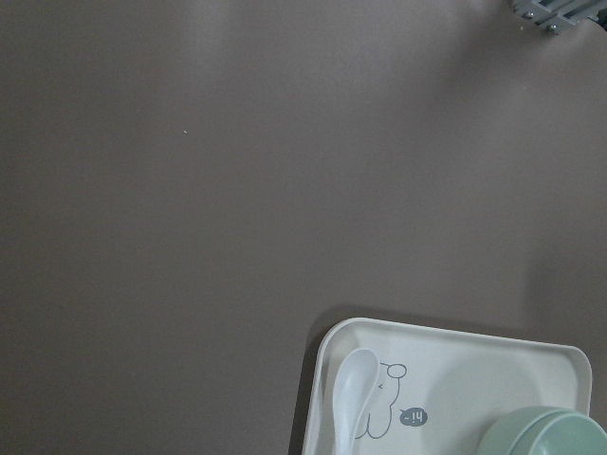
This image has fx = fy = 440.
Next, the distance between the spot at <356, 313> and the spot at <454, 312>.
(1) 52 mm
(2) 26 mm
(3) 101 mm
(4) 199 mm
3
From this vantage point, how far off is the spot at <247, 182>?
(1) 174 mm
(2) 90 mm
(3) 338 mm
3
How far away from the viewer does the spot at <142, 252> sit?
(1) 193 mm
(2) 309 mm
2
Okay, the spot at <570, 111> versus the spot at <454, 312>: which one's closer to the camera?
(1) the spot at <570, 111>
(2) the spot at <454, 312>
2
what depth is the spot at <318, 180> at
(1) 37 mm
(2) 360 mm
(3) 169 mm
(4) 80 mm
2
